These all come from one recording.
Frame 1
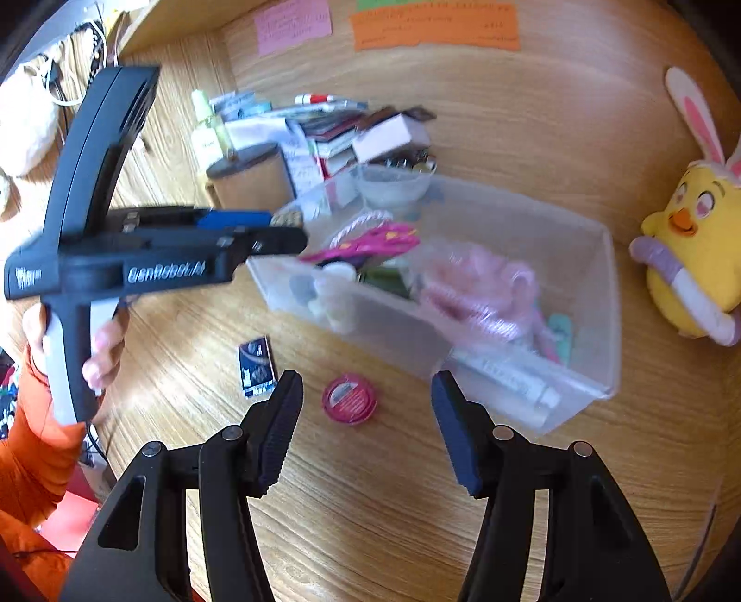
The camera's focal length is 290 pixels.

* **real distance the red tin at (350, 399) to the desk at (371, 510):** 7.4 cm
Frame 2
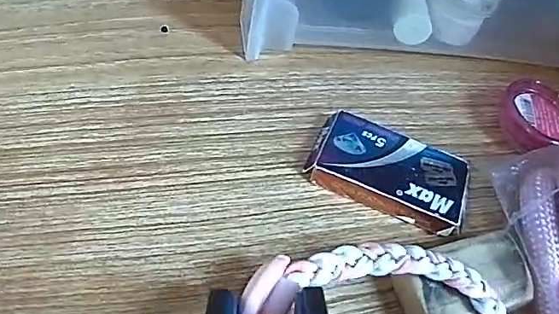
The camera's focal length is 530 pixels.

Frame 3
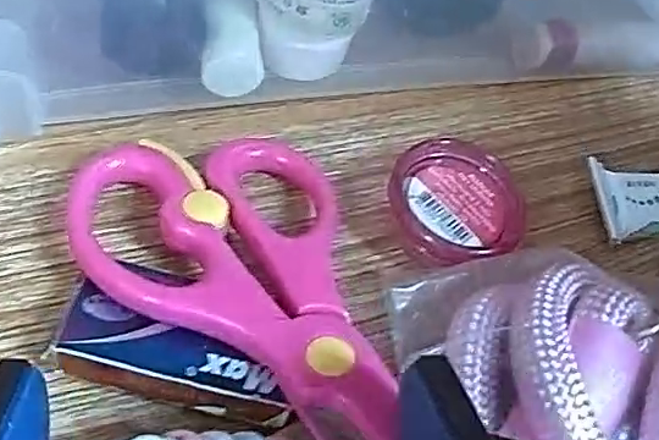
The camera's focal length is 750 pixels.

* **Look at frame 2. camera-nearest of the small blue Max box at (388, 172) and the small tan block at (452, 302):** the small tan block
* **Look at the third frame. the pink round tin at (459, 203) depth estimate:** 17.2 cm
